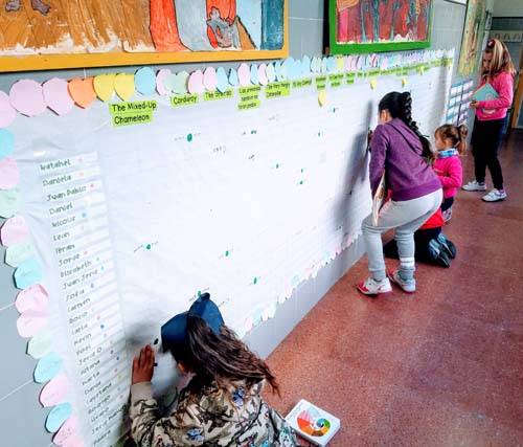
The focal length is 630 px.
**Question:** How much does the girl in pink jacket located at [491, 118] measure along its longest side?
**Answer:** ~1.24 meters.

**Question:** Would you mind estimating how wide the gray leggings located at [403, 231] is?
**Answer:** ~0.29 meters.

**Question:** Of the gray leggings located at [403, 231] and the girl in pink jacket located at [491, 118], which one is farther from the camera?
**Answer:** The girl in pink jacket.

